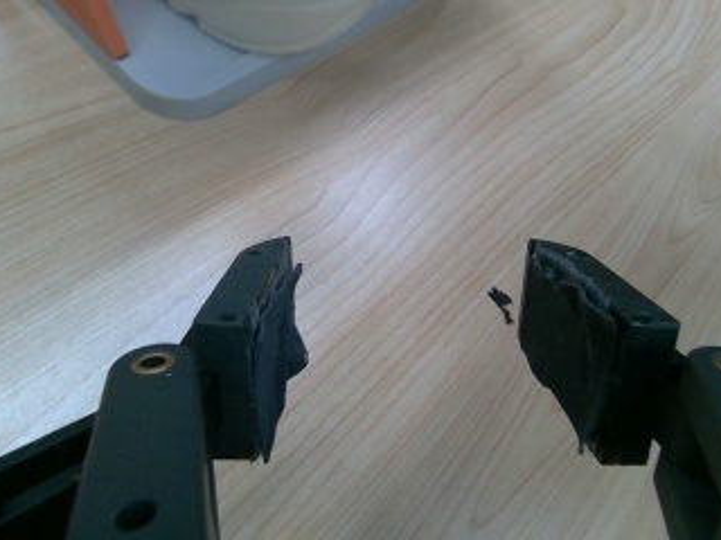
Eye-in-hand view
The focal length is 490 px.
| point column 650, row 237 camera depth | 255 mm |
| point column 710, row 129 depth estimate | 314 mm |
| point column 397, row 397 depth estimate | 179 mm |
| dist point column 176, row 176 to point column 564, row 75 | 231 mm |
